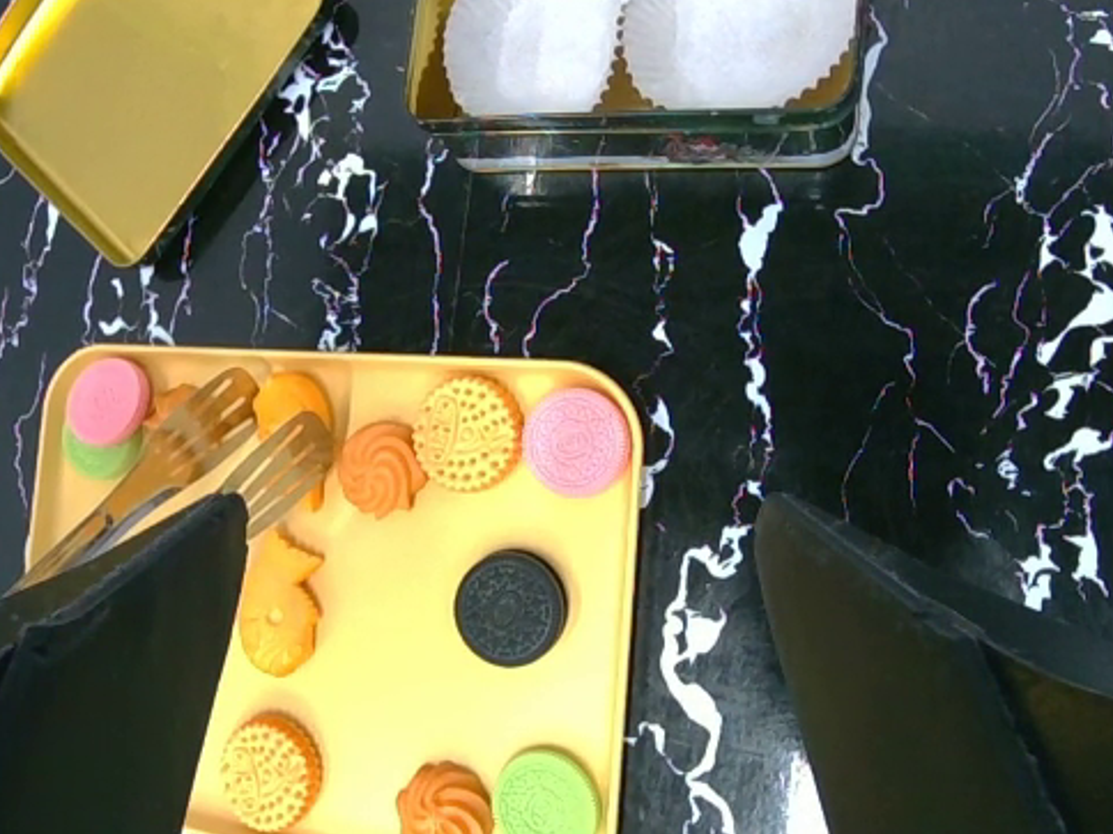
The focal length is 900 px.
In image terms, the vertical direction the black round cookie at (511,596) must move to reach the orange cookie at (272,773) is down.
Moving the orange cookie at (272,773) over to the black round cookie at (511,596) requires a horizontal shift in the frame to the right.
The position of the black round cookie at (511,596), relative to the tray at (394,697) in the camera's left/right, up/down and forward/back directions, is 5 cm right, 5 cm up and 3 cm back.
